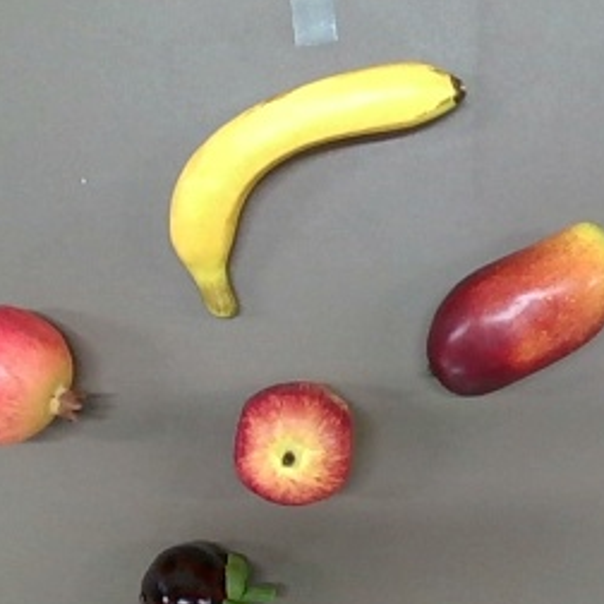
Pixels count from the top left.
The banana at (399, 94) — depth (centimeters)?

50.1 cm

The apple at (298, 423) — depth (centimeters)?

50.1 cm

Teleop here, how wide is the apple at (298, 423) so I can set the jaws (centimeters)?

6.3 cm

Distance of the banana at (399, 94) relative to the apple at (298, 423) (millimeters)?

185 mm

